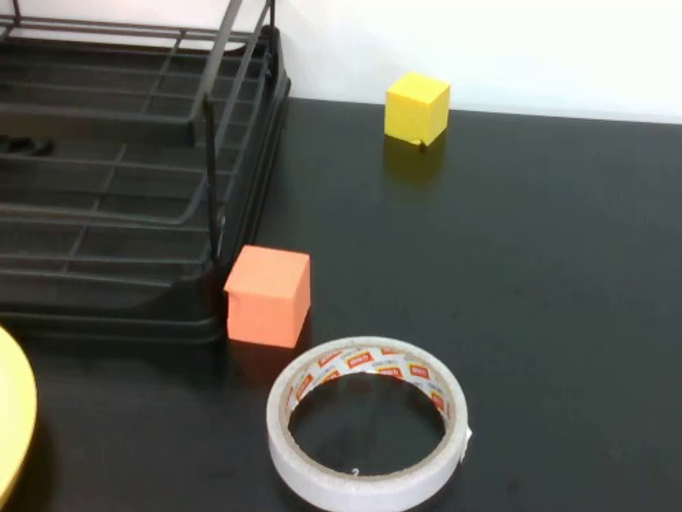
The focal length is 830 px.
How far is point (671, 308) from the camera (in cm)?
50.3
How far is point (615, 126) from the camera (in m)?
0.66
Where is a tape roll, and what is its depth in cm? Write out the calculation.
Position in the image: (336, 492)
Endpoints: (268, 442), (465, 409)
Size in the image = sqrt((465 - 268)**2 + (442 - 409)**2) = 200 px
Physical size ~ 9.4 cm
Depth = focal length * physical size / size in the image = 830 * 9.4 / 200 = 39.0 cm
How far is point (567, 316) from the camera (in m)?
0.49
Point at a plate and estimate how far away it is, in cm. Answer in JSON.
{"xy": [22, 434], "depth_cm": 35.5}
